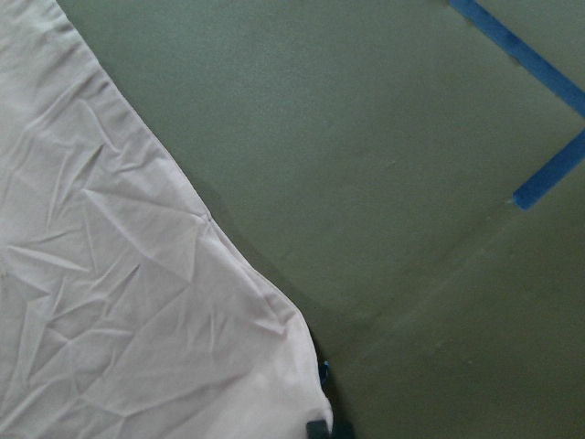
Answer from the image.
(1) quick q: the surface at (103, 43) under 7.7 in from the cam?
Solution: No.
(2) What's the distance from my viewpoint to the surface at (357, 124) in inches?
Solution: 9
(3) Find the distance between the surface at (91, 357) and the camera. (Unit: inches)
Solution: 9
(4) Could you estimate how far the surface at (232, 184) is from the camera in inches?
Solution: 9
